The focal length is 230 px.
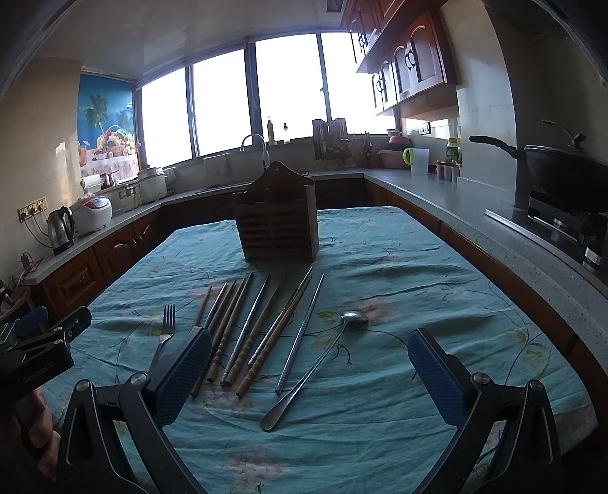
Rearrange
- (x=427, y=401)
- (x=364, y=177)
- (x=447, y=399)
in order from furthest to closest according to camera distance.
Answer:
(x=364, y=177)
(x=427, y=401)
(x=447, y=399)

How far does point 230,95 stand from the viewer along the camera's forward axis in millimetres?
1710

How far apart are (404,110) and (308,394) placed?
70.76 inches

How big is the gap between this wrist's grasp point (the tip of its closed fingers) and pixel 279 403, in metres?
0.104

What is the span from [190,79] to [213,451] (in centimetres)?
267.7

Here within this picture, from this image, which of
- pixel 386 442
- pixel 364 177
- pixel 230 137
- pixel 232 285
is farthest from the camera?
pixel 230 137

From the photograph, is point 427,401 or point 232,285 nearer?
point 427,401

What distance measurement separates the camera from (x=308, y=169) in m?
1.775

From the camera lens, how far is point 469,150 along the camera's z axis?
2.253 ft

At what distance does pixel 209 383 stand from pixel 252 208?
30.3 centimetres

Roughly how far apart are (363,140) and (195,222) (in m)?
1.377

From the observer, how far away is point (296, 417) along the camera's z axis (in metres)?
0.164

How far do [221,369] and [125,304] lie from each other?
0.281 meters

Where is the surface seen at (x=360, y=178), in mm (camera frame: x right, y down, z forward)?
(311, -501, 1339)

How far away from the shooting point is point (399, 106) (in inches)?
48.35

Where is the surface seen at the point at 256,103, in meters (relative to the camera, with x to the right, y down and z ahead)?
(-0.473, -1.425, 1.742)

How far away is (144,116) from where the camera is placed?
1697 millimetres

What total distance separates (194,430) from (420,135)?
6.526 ft

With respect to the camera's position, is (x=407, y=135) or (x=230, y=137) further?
(x=230, y=137)

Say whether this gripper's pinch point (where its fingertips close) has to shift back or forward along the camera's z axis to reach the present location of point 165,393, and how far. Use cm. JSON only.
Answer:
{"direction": "back", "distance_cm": 7.0}

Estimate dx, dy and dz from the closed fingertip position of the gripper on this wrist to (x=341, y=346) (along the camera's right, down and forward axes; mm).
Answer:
(34, 55, 107)

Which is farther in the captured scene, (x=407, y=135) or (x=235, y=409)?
(x=407, y=135)

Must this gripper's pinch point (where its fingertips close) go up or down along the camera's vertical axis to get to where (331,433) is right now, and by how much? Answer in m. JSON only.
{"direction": "down", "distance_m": 0.099}

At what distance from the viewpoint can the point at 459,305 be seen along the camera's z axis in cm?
25.9

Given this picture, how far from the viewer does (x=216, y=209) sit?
144.5cm

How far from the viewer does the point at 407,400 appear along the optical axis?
162 mm

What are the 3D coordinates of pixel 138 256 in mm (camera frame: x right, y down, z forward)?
(-1051, -29, 1168)
